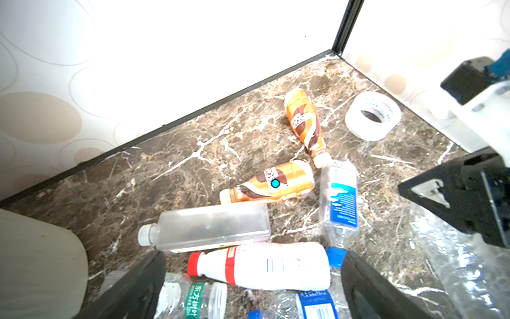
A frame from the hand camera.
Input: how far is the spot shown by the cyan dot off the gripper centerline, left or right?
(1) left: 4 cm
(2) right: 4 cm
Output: 2
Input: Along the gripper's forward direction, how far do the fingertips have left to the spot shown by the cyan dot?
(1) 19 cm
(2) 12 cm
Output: 1
